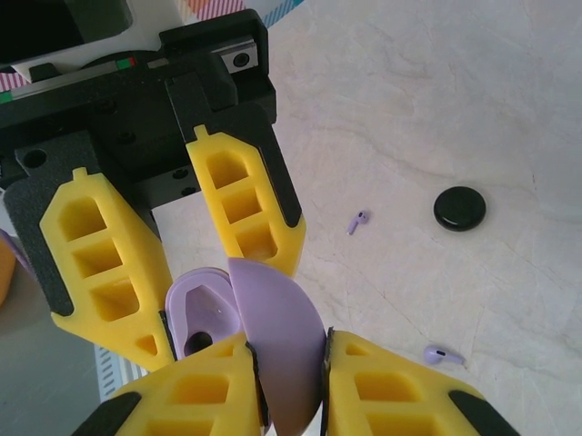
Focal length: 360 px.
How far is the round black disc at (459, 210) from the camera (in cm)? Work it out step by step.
True size ≈ 4.8 cm
Opposite edges: (459, 186), (459, 231)
Size in the image = 231 - 186 = 45 px
Distance from the camera = focal length · true size / size in the image = 360 · 4.8 / 45 = 38.4 cm
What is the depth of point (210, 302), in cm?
9.7
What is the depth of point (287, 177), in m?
0.104
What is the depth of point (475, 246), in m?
0.358
